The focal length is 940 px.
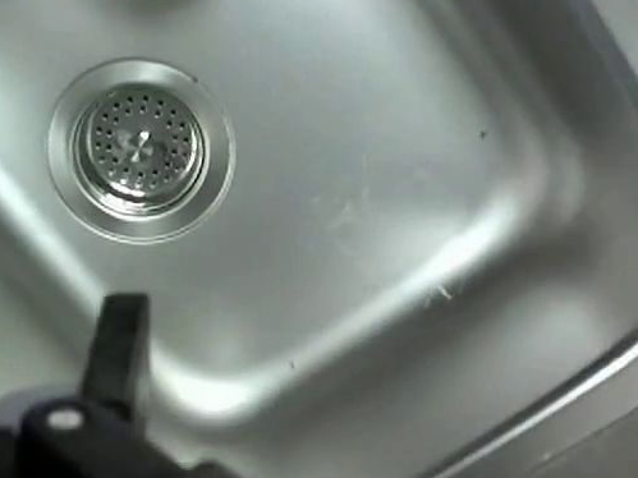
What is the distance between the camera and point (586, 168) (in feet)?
1.932

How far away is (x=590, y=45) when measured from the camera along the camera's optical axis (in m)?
0.454

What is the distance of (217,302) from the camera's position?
24.99 inches

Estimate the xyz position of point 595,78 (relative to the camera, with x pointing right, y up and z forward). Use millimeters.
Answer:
(136, 80, 492)

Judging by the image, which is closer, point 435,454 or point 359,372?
point 435,454

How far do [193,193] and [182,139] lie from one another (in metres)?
0.037

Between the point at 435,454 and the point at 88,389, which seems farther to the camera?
the point at 435,454

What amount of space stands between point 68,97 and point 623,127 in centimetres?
32.8

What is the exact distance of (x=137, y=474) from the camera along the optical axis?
0.325 ft

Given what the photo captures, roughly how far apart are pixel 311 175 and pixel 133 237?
0.412 ft

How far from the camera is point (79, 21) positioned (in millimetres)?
571

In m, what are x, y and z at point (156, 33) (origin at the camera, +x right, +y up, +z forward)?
(-0.102, 0.128, 0.579)

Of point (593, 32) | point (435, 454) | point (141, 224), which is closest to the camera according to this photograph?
point (593, 32)

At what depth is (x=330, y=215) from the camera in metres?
0.628

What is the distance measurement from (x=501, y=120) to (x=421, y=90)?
55 millimetres

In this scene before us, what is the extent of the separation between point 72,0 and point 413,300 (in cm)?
29.9

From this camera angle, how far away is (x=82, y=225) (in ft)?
2.024

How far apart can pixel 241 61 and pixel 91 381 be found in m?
0.484

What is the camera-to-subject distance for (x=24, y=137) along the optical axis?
0.594 m

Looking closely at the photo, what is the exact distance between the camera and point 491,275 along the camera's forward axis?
64.1cm

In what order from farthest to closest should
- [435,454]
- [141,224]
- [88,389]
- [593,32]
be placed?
[141,224] > [435,454] > [593,32] > [88,389]

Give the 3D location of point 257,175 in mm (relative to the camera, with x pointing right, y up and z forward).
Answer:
(-41, 42, 616)

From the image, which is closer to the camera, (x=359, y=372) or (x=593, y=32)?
(x=593, y=32)
